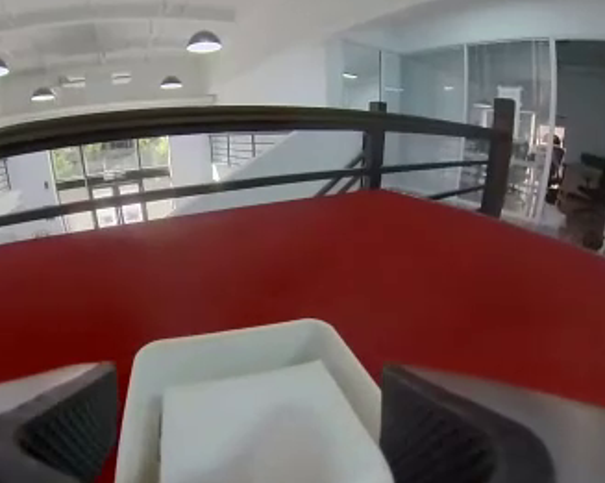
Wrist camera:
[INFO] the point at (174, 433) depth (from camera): 4.5 inches.
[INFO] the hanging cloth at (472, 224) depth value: Not in frame.
